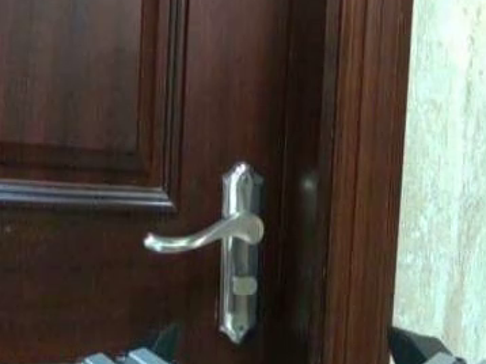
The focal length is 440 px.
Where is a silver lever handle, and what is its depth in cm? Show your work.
Position in the image: (242, 226)
Edge pixels: (144, 240), (262, 226)
Size in the image = sqrt((262 - 144)^2 + (240 - 226)^2) = 119 px
Real size ≈ 11.9 cm
Distance = focal length * real size / size in the image = 440 * 11.9 / 119 = 44.0 cm
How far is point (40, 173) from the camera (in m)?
0.446
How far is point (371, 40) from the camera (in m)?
0.408
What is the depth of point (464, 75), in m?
0.460
